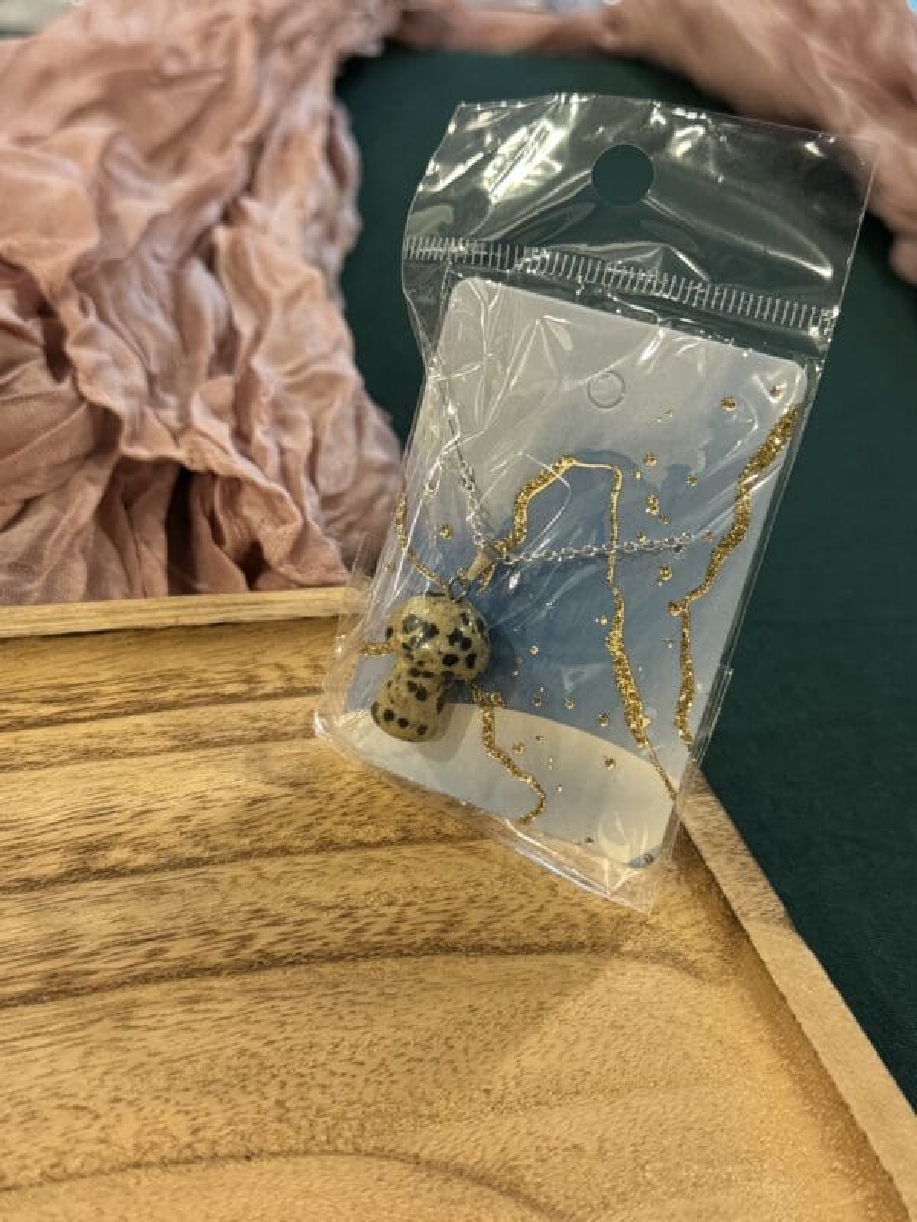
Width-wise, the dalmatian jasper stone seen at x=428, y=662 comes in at 1.4 cm.
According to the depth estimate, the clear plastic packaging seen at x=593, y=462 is 26.1 cm from the camera.
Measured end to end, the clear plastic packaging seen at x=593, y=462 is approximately 11.7 cm.
